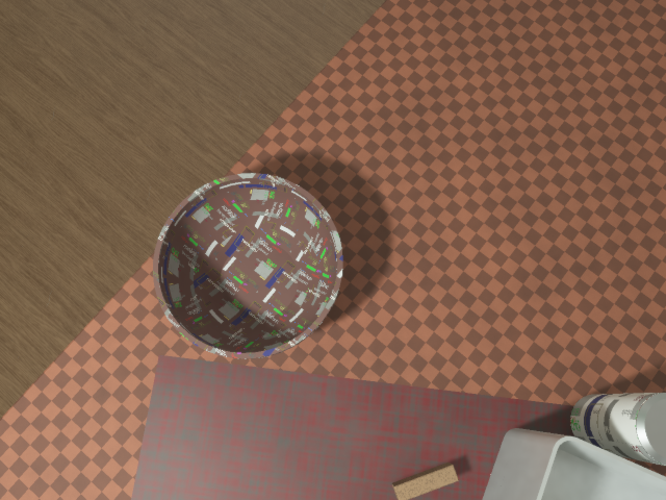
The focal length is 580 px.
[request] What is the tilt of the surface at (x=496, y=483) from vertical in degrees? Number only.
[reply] 0
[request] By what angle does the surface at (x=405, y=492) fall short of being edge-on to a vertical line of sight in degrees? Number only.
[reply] 90
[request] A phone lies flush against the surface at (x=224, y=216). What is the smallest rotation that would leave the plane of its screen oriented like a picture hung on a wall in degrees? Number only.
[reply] 32
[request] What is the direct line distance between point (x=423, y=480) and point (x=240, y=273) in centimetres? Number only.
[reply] 26.2
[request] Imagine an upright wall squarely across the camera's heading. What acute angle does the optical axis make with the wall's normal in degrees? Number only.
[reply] 76
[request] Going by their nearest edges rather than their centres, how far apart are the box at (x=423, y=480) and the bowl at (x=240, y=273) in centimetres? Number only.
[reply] 15.4
